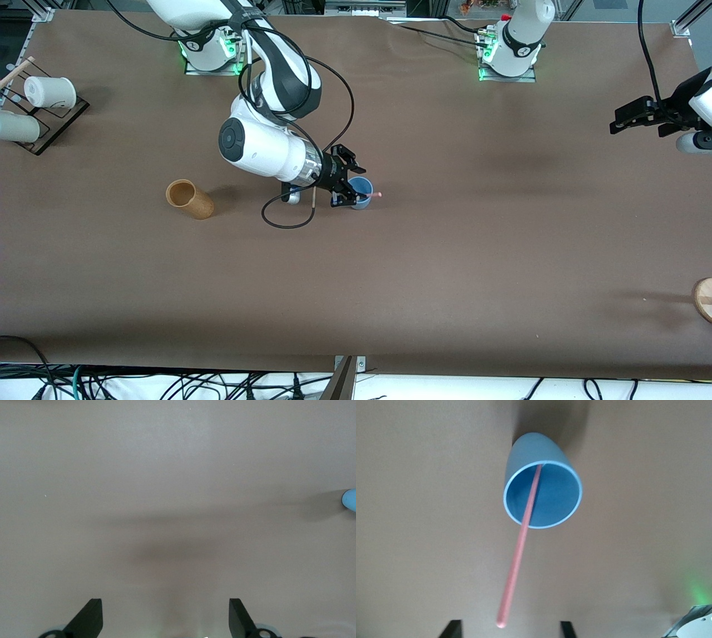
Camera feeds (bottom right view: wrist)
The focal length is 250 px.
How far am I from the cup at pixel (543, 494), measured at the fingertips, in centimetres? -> 17.3 centimetres.
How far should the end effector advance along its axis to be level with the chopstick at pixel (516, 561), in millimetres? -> 51 millimetres.
